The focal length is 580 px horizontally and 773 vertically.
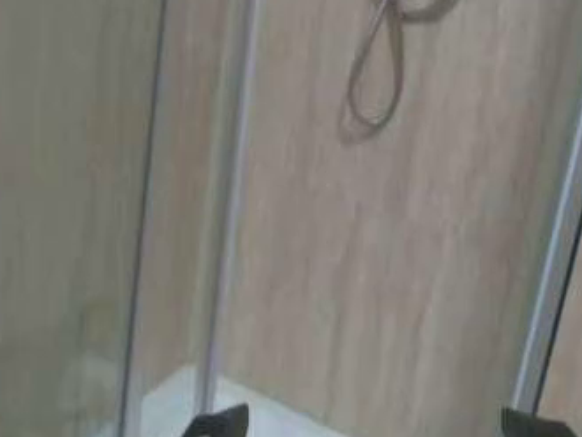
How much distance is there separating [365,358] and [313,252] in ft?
0.762

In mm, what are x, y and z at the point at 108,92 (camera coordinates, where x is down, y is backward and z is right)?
(-104, -659, -199)

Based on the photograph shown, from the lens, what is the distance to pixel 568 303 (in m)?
1.218

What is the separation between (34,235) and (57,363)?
4.68 inches

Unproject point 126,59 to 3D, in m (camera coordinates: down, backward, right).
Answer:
(-0.130, -0.646, -0.176)

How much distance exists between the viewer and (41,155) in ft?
2.296

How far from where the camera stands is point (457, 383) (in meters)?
1.313

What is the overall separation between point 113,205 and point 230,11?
210mm

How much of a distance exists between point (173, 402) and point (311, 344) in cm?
77.6

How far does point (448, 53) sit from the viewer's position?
1249 mm

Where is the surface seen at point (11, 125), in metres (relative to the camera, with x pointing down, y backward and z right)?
(-0.081, -0.710, -0.325)

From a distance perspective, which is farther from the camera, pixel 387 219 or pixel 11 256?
pixel 387 219

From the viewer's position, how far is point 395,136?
4.290ft

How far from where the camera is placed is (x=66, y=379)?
718mm

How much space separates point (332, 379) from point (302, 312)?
14.6cm

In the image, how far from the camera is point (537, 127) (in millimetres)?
1200

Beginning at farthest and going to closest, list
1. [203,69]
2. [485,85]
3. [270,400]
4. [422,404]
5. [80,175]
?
[270,400] > [422,404] > [485,85] > [80,175] > [203,69]

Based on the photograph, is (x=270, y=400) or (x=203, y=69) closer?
(x=203, y=69)

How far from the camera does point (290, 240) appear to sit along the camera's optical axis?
4.668ft

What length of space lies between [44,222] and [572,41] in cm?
97.0

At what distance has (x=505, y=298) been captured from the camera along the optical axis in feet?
4.121

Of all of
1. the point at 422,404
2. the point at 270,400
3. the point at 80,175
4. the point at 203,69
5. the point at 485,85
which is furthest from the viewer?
the point at 270,400
